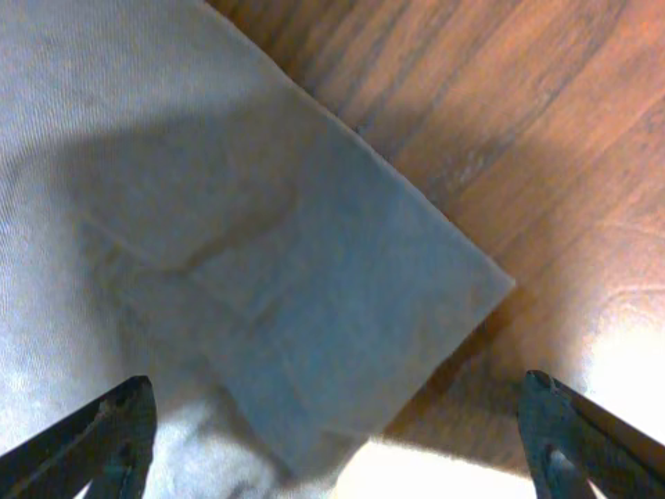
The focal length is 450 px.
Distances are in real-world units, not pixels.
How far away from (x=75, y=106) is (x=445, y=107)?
90mm

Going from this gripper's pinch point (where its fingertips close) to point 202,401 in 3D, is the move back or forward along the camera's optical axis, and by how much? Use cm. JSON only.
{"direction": "forward", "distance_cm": 2.2}

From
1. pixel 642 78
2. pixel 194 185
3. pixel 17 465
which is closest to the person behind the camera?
pixel 17 465

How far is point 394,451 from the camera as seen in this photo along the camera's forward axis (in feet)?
0.347

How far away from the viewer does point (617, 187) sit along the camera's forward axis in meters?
0.088

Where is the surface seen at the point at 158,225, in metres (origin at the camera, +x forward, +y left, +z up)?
(0.111, 0.043, 0.006)

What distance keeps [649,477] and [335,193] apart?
72 millimetres

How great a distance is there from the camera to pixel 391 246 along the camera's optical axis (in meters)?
0.099

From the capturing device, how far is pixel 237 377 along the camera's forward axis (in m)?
0.113

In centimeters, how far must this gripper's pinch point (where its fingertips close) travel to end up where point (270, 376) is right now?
2.3

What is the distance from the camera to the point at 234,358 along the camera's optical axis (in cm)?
11.3

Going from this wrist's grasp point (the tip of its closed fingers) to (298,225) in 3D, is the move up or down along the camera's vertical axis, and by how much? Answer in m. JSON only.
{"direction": "up", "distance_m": 0.040}

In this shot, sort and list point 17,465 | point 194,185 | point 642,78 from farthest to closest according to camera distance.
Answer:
point 194,185
point 642,78
point 17,465

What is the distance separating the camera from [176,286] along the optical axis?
113 mm

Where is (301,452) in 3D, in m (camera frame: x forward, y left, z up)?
(0.112, 0.008, -0.051)

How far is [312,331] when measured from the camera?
107mm

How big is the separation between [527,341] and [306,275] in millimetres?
50

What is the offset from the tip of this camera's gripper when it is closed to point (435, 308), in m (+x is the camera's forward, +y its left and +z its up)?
(0.003, -0.022, 0.022)

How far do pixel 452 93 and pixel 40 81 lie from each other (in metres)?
0.101

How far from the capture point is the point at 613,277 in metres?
0.090

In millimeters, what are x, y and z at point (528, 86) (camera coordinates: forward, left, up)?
(90, -39, 33)

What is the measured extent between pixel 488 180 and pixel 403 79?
0.028m

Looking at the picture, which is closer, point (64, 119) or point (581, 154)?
point (581, 154)

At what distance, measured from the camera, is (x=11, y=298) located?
12.6 centimetres

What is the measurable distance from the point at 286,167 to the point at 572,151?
6.0 centimetres

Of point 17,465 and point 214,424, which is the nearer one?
point 17,465
